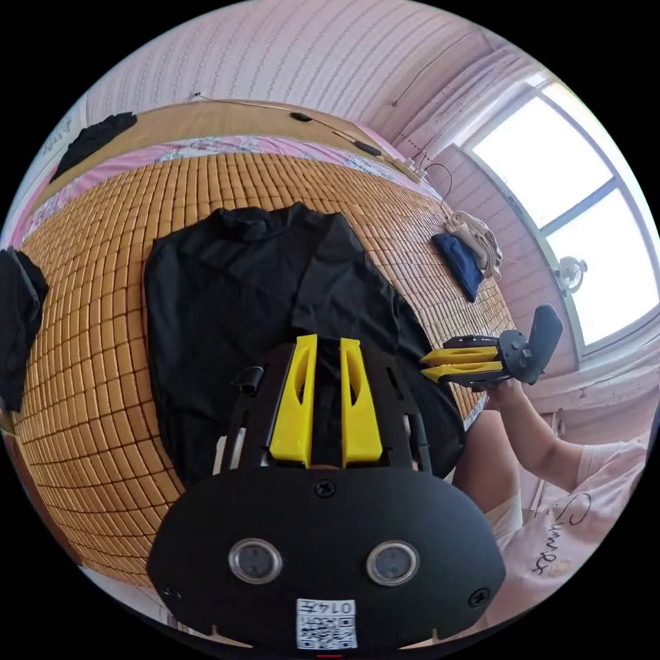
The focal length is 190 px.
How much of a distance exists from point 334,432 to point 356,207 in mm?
512

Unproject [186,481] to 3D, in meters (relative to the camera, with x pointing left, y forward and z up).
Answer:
(0.172, 0.146, -0.170)

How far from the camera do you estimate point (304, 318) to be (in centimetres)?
27.7

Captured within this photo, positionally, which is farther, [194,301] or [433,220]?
[433,220]

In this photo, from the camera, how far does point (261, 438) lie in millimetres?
62

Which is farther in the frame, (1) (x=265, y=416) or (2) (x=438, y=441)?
(2) (x=438, y=441)

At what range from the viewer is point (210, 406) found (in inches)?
7.39

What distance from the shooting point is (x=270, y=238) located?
0.29m

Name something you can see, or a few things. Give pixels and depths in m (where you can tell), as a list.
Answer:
- woven bamboo mat [90, 357]
- black long sleeve shirt [226, 310]: 0.235 m

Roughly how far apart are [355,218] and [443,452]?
56.4cm

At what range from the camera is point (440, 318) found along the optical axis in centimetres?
43.8

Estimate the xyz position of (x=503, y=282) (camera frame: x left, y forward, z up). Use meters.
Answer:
(-1.351, 1.134, 0.421)

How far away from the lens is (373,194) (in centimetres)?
51.9

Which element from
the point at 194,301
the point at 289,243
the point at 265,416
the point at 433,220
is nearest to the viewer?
the point at 265,416

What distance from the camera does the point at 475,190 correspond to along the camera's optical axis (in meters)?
1.05

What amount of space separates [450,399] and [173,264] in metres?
0.56

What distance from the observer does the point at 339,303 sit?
309 mm

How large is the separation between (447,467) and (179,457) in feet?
1.54
